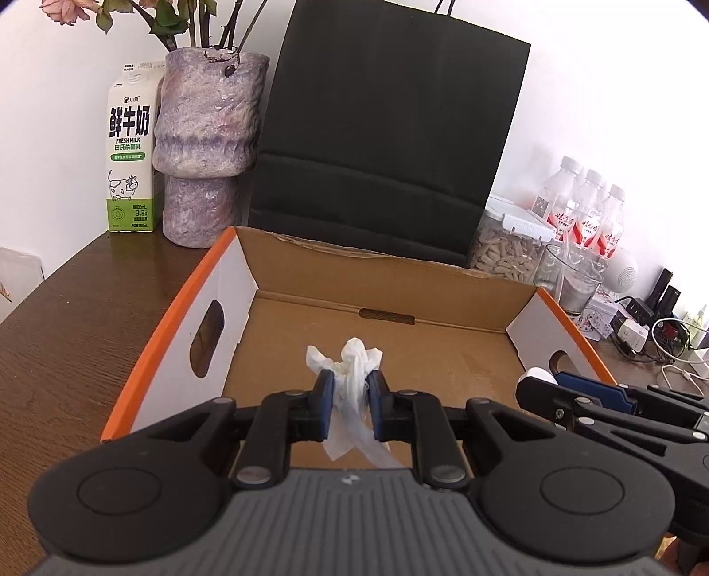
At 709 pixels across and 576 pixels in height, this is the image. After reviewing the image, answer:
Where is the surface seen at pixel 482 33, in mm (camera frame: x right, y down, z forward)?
(133, -269, 237)

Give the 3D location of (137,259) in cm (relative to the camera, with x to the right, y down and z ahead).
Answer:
(-25.1, -4.3, 32.6)

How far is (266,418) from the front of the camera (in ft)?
0.273

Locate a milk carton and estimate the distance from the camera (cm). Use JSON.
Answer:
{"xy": [131, 155], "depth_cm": 31.7}

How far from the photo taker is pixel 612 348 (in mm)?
393

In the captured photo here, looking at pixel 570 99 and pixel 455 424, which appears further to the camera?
pixel 570 99

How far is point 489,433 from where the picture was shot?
2.92 inches

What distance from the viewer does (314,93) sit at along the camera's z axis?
11.21 inches

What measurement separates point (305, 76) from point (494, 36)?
20.1cm

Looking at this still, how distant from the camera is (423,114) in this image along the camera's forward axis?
0.960 ft

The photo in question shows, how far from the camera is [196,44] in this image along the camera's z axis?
0.243m

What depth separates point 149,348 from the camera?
0.142 meters

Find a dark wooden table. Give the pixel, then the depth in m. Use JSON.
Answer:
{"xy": [89, 310], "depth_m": 0.240}

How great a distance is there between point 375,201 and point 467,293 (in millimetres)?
137

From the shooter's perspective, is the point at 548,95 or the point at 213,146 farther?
the point at 548,95

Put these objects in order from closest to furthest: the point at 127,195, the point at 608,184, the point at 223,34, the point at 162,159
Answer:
the point at 223,34 < the point at 162,159 < the point at 127,195 < the point at 608,184

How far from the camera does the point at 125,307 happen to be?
0.257 m

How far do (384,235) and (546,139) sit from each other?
302mm

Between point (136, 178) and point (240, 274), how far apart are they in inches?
8.94
